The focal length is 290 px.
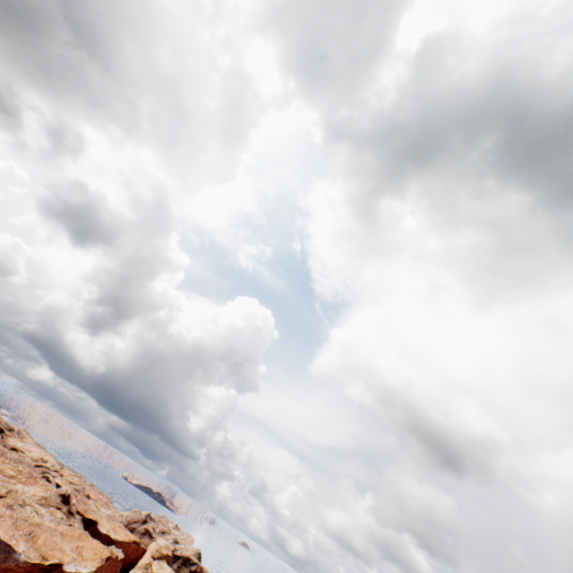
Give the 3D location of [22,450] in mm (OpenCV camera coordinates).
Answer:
(-63329, 39460, 68812)

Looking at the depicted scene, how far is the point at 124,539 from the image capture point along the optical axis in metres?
61.8

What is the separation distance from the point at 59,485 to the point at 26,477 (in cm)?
815

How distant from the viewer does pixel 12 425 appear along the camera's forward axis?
73.7 meters

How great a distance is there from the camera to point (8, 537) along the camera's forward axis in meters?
29.8

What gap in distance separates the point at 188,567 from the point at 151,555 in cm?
1441

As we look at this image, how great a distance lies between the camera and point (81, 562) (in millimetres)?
36219

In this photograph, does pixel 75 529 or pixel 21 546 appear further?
pixel 75 529

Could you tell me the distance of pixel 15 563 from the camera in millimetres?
29109

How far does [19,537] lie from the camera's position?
31344mm

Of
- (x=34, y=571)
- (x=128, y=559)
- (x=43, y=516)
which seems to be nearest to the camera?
(x=34, y=571)

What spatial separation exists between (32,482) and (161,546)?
115 ft

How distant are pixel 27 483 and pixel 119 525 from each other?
27.0 metres

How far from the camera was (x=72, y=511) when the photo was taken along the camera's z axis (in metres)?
51.0

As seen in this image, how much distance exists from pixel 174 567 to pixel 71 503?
39.2m

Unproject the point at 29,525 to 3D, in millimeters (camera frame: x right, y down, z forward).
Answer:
(-33238, 30918, 37125)

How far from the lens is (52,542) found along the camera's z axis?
121 feet

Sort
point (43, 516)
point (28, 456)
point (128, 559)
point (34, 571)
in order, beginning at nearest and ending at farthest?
point (34, 571)
point (43, 516)
point (128, 559)
point (28, 456)

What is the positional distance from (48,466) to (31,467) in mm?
17053

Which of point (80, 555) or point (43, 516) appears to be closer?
point (80, 555)

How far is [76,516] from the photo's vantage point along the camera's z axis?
169 feet

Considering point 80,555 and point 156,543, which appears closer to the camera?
point 80,555

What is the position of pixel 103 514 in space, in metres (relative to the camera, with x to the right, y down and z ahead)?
(-44.97, 55.97, 70.38)
